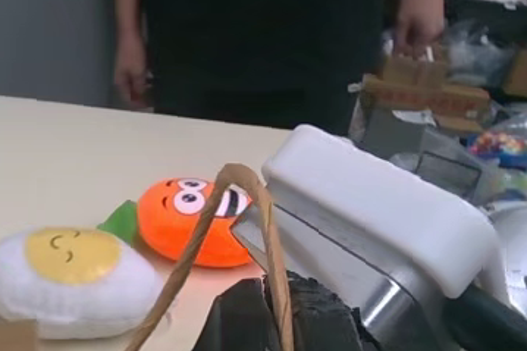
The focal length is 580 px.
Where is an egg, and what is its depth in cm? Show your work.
Position in the image: (75, 281)
Endpoints: (70, 228), (70, 338)
Size in pixels = 338 - 228 = 110 px
Physical size ≈ 5.7 cm
Depth = focal length * physical size / size in pixels = 580 * 5.7 / 110 = 30.1 cm
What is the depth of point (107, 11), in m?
0.892
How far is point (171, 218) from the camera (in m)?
0.352
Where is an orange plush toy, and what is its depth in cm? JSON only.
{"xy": [171, 204], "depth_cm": 35.6}
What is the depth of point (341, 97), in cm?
89.4
